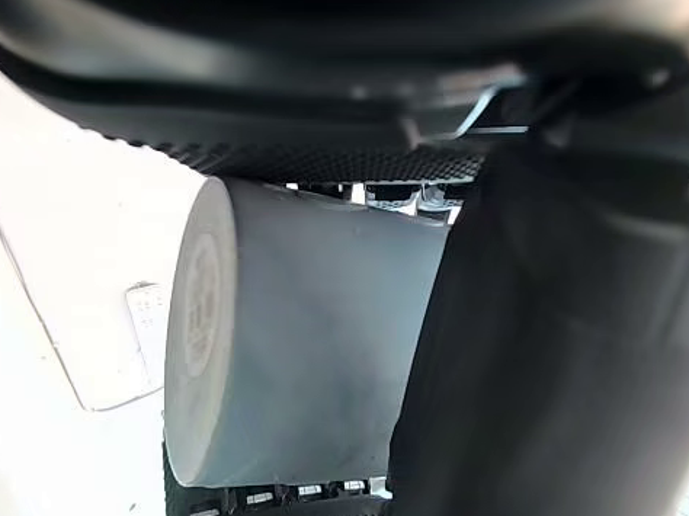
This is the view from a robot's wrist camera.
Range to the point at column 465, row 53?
49mm
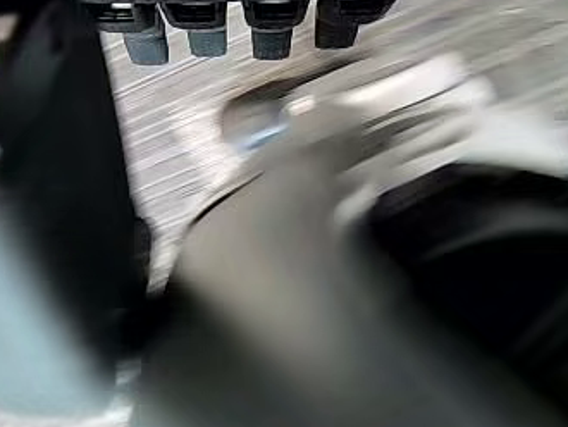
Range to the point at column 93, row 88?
64mm
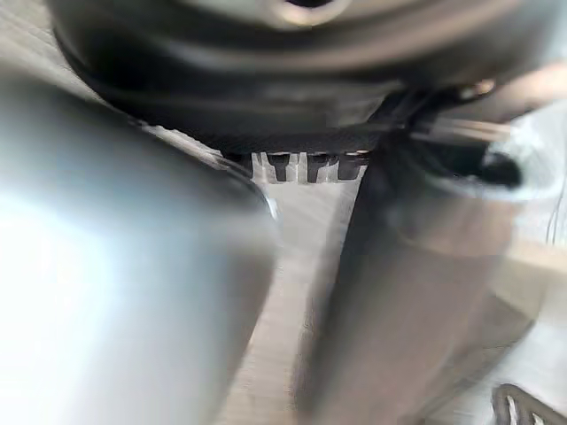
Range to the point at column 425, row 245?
55mm
